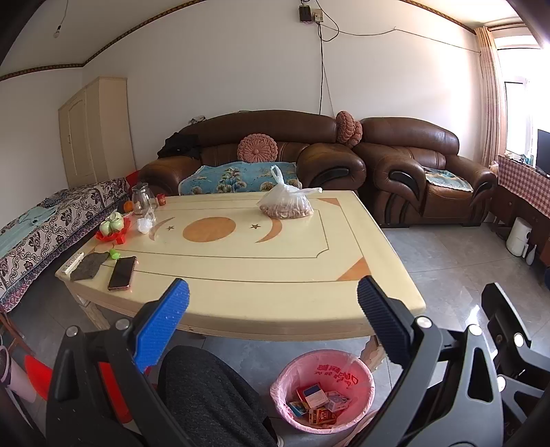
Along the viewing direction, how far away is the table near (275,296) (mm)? 473
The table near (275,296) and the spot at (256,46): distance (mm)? 2435
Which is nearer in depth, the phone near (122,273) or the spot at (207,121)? phone near (122,273)
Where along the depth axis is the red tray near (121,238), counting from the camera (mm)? 689
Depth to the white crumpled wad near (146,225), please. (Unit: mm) 750
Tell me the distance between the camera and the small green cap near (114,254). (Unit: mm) 602
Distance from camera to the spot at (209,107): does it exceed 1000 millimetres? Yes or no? yes
